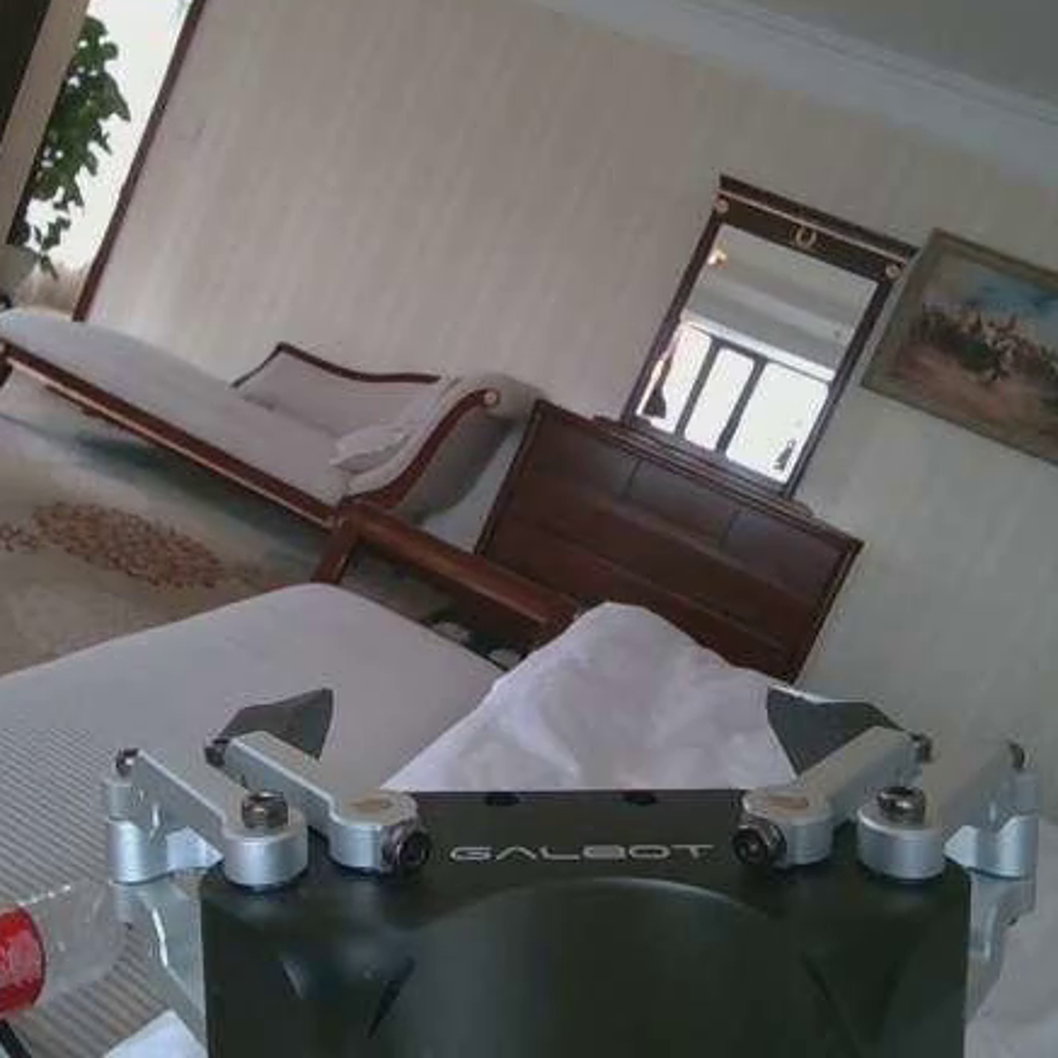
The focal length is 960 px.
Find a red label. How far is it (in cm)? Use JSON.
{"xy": [8, 935], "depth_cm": 56.5}
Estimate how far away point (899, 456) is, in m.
3.466
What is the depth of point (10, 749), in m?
0.866
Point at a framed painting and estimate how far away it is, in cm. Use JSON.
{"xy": [1010, 349], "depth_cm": 335.9}
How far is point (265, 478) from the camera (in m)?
3.212
